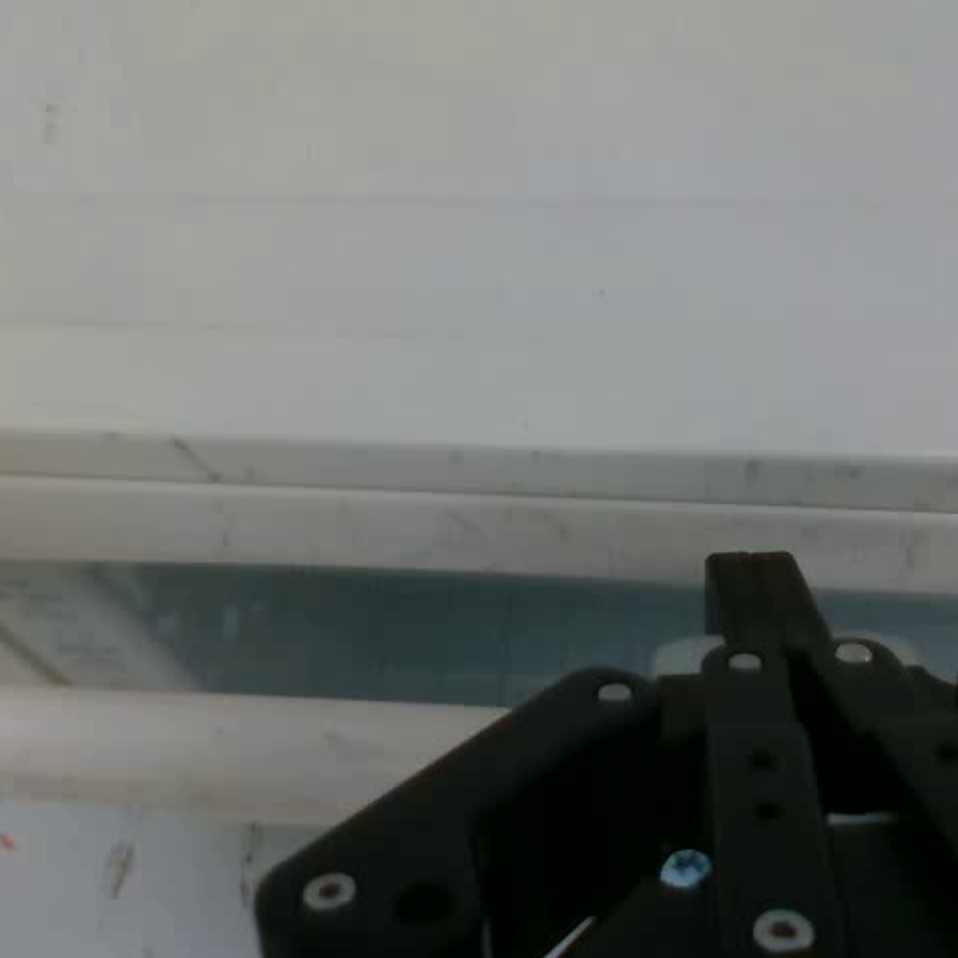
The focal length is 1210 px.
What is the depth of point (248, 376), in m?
0.210
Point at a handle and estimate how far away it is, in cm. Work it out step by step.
Pixel: (161, 734)
Edges: (206, 812), (211, 695)
Span in the image = √((211 − 206)² + (812 − 695)²) = 117 px
Actual span ≈ 1.9 cm
Distance from the camera = focal length × actual span / span in the image = 1210 × 1.9 / 117 = 19.6 cm
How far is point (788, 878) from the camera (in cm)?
10.0
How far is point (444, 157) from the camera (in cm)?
23.2
